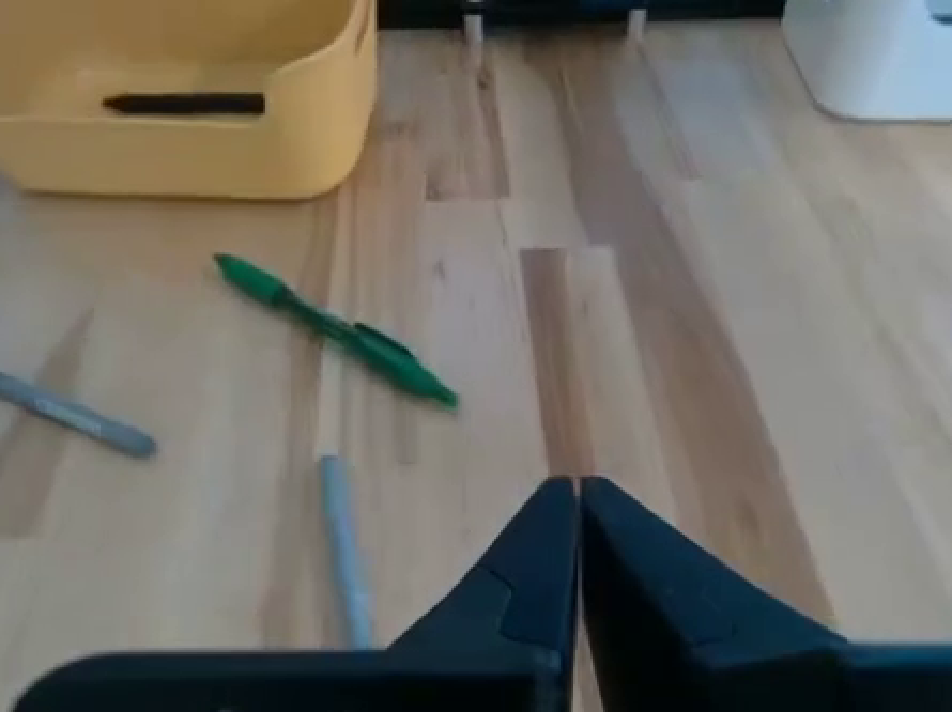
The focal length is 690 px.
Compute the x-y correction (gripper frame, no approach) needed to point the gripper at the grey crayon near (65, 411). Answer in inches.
left 7.3 in / down 1.8 in

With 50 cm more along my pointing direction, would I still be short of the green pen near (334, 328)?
no

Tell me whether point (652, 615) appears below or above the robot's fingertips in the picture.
below

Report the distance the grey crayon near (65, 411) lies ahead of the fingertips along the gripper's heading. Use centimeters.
14.8 cm

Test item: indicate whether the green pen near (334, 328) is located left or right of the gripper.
left

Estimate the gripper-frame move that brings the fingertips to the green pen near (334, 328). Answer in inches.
left 3.5 in / down 0.9 in / forward 7.3 in

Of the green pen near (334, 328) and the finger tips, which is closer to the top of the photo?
the green pen near (334, 328)

